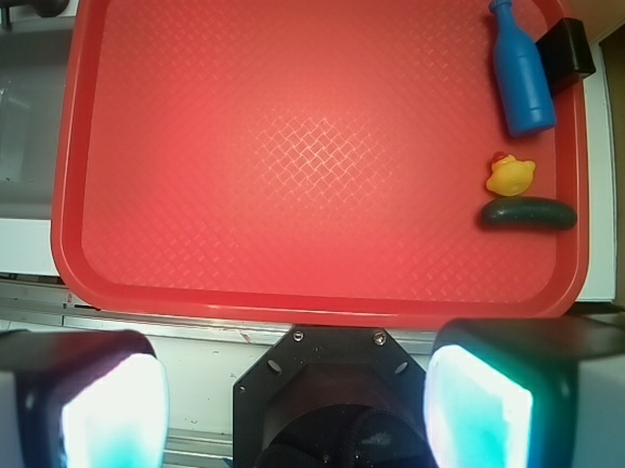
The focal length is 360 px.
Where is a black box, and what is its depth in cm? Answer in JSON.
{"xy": [565, 52], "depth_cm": 23.7}
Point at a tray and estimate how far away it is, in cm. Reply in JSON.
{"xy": [76, 122], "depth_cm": 28.0}
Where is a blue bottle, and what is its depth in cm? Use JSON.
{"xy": [521, 68], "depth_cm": 25.4}
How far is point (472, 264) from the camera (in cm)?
27.4
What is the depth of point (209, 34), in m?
0.292
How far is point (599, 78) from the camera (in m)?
0.285
